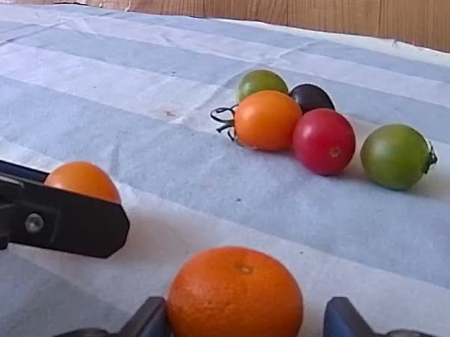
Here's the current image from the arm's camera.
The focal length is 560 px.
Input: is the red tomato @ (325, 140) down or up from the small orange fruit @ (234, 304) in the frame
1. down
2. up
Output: 2.
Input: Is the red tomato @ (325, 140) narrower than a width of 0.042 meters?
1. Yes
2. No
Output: 1.
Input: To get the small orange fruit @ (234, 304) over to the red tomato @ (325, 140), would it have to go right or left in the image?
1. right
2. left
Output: 1.
